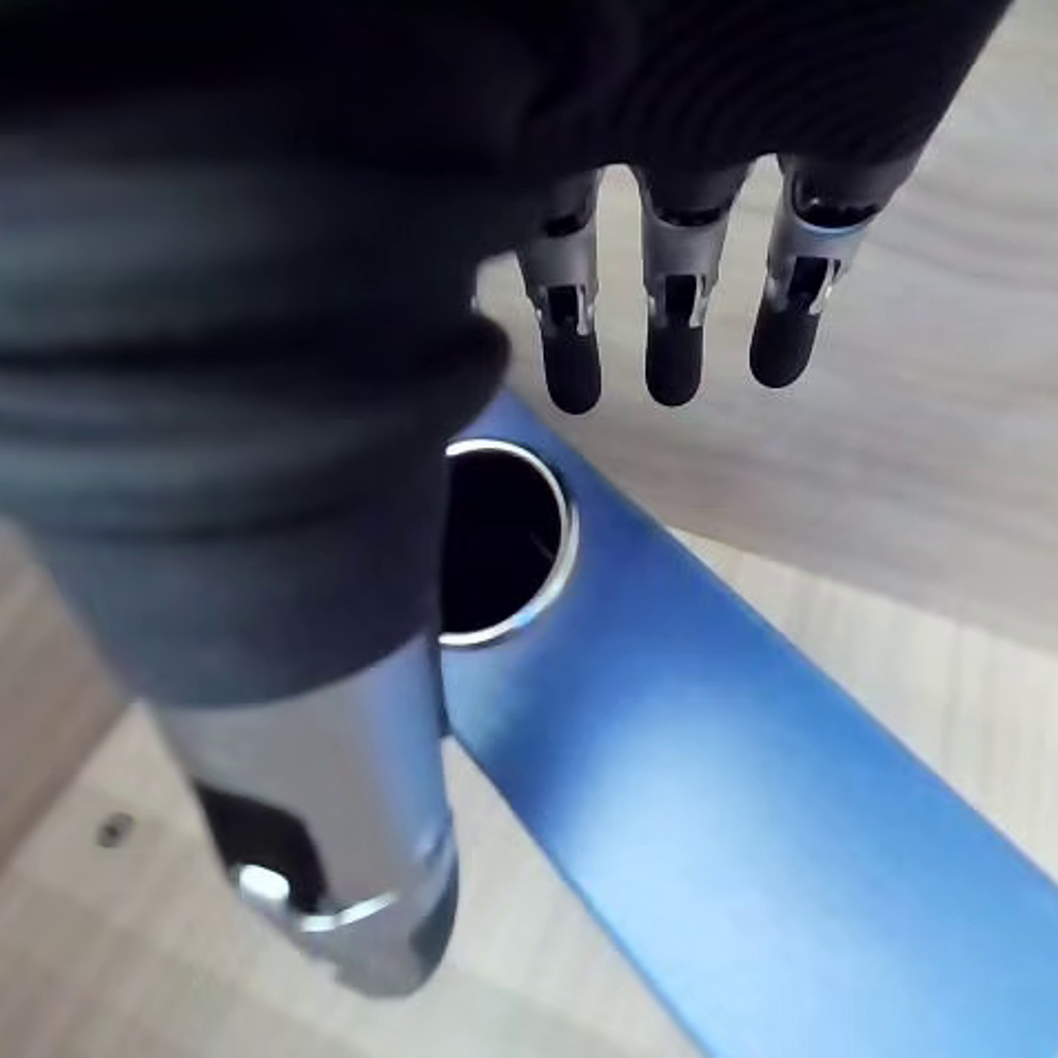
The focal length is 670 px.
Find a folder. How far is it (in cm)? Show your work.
Position in the image: (777, 815)
Endpoints: (600, 922), (825, 674)
Size in the image = √((825 - 600)² + (922 - 674)²) = 335 px
Physical size ≈ 6.2 cm
Distance = focal length × physical size / size in the image = 670 × 6.2 / 335 = 12.4 cm
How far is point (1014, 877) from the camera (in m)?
0.10
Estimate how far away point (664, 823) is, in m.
0.12
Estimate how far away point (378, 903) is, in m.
0.10
